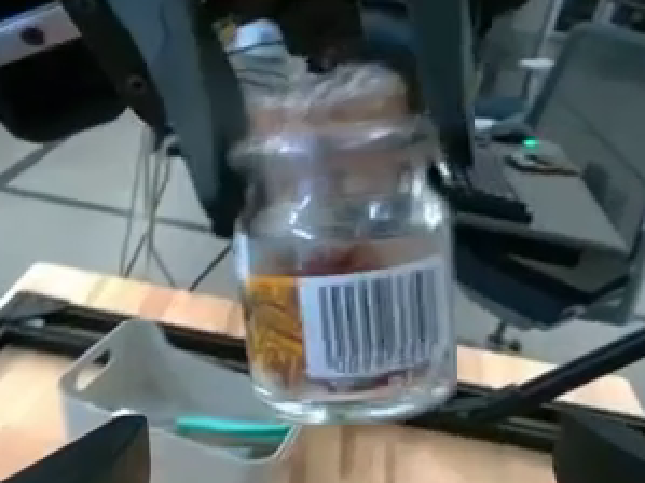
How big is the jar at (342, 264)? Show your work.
Physical size ≈ 5.9 cm
Edges: (335, 73), (349, 422)
Apparent size = sqrt((349 - 335)^2 + (422 - 73)^2) = 349 px
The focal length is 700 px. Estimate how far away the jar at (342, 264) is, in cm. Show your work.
Depth = focal length * physical size / apparent size = 700 * 5.9 / 349 = 11.8 cm
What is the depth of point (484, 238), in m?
1.121
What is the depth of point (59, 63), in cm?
19.0
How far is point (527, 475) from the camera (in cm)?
69.2
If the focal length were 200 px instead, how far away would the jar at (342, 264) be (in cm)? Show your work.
Depth = focal length * physical size / apparent size = 200 * 5.9 / 349 = 3.4 cm
